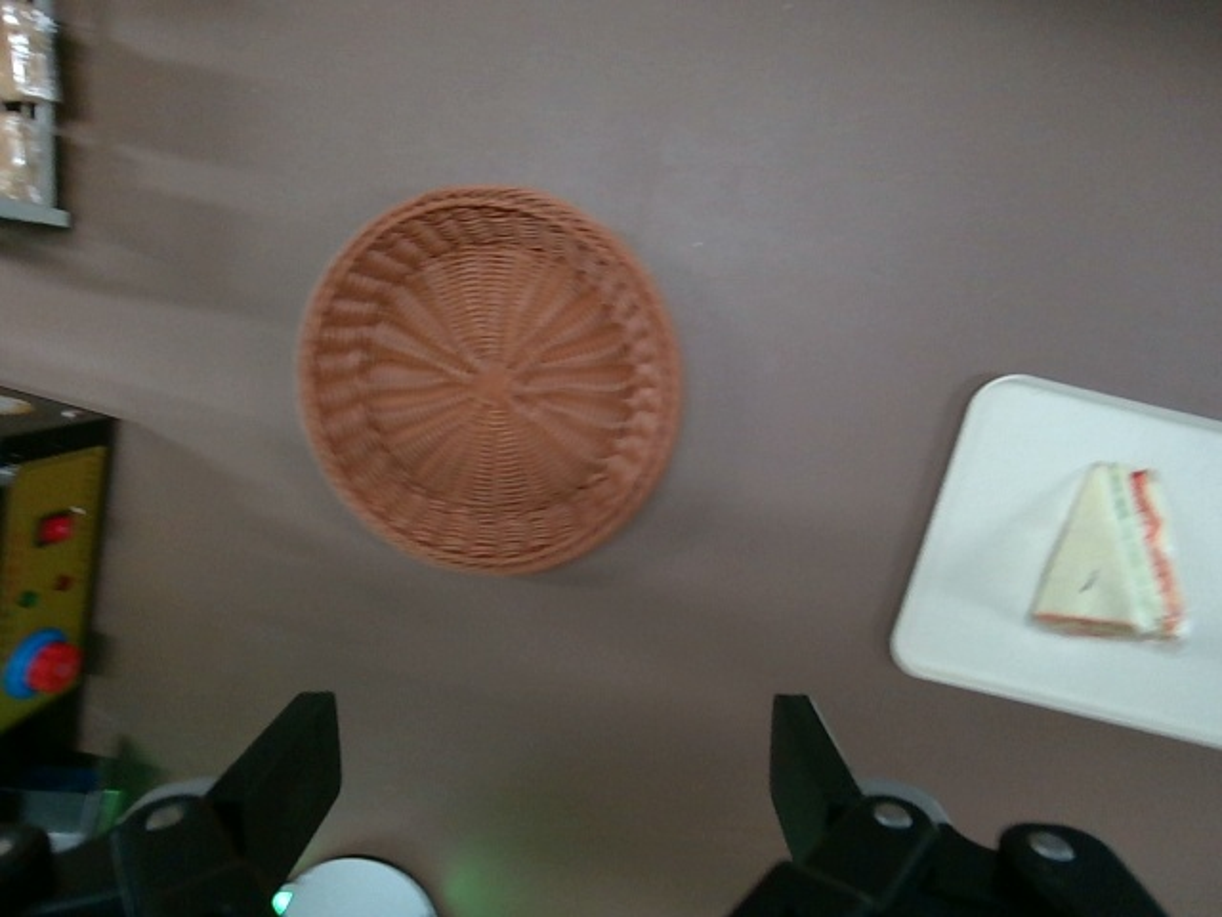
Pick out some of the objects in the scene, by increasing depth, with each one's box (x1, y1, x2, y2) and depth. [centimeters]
1. gray metal rack: [0, 0, 71, 227]; 56.2 cm
2. yellow control box: [0, 388, 113, 732]; 57.1 cm
3. brown wicker basket: [300, 187, 680, 573]; 60.0 cm
4. white rectangular tray: [892, 376, 1222, 747]; 60.0 cm

